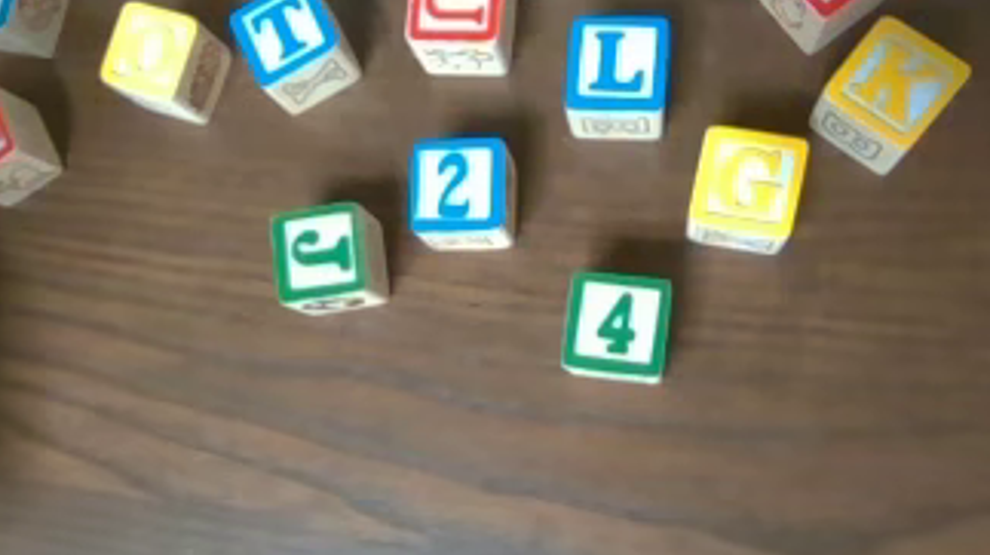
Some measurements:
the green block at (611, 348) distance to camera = 301 mm
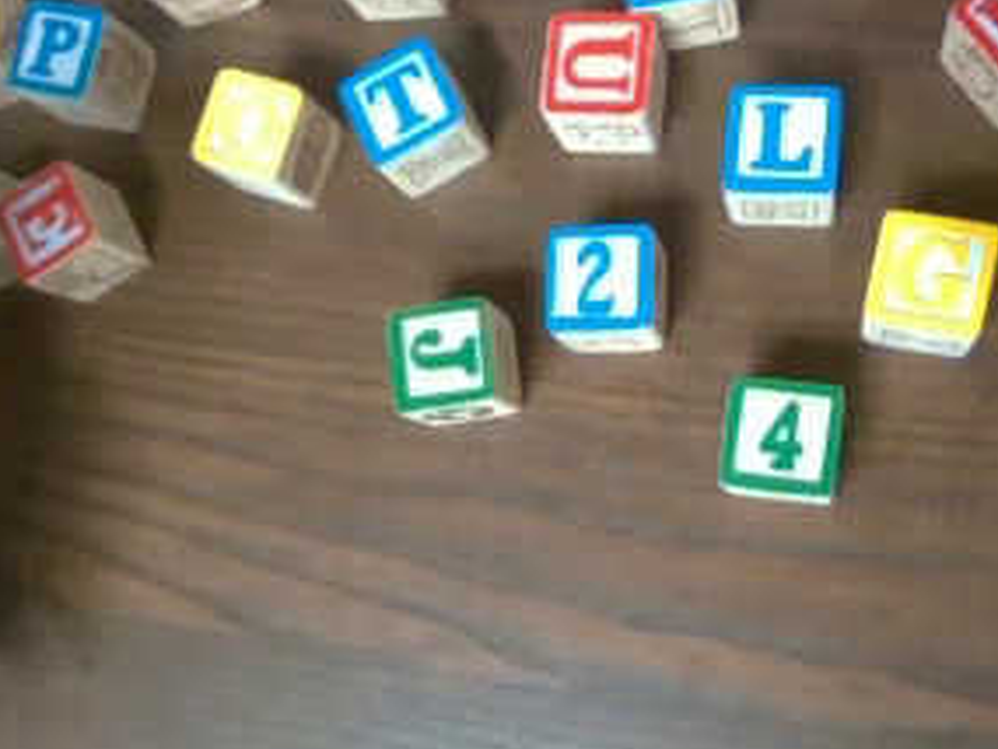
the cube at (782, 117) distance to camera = 308 mm
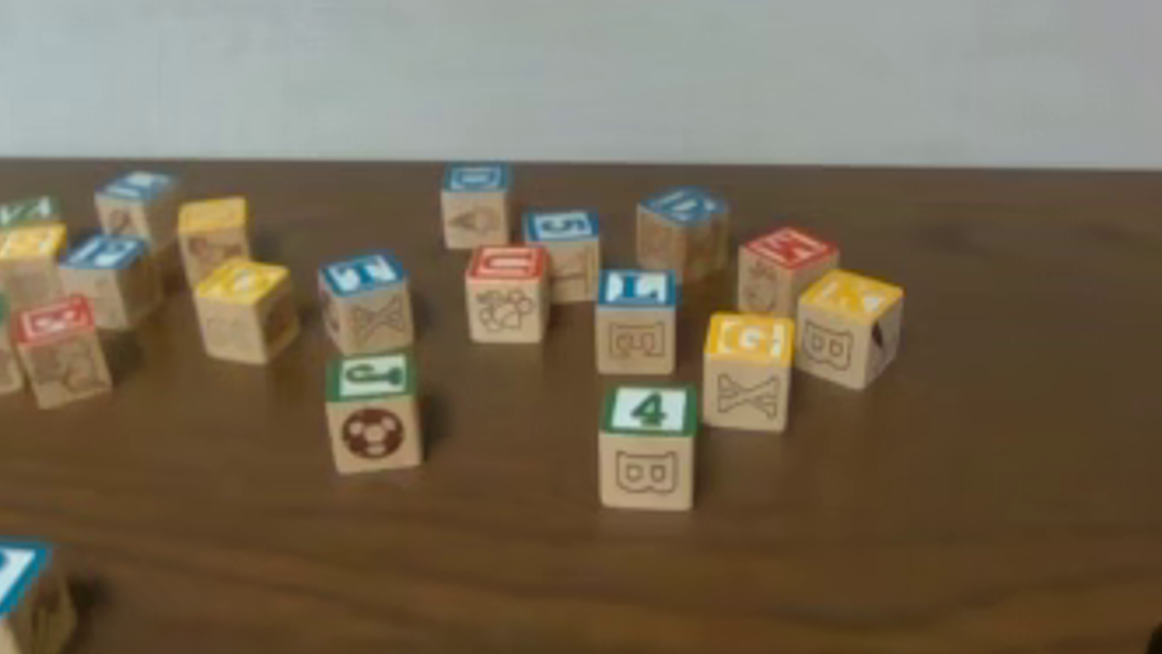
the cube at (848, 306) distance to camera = 420 mm
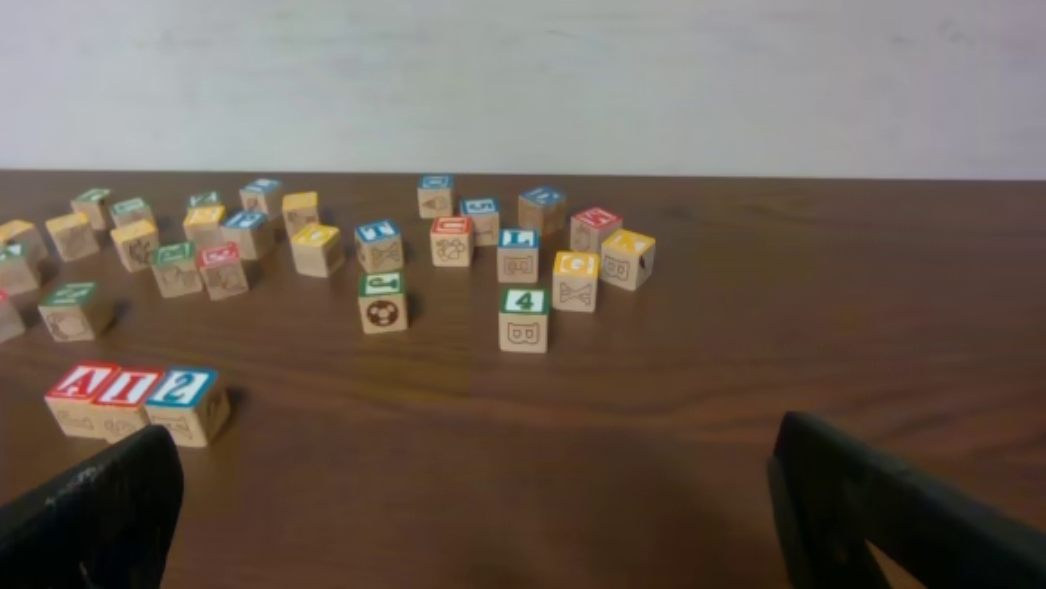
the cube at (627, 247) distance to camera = 419 mm
